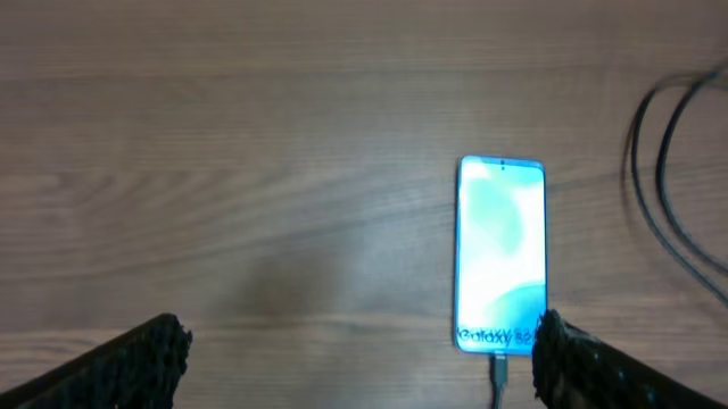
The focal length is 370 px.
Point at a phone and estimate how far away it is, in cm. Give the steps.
Pixel: (502, 273)
Edge pixels: (499, 353), (504, 158)
Apparent size = √((504 − 499)² + (353 − 158)²) = 195 px
Real size ≈ 16.0 cm
Depth = focal length × real size ÷ apparent size = 370 × 16.0 ÷ 195 = 30.4 cm
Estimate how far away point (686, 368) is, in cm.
30.2
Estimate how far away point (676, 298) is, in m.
0.312
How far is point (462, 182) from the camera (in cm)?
31.2
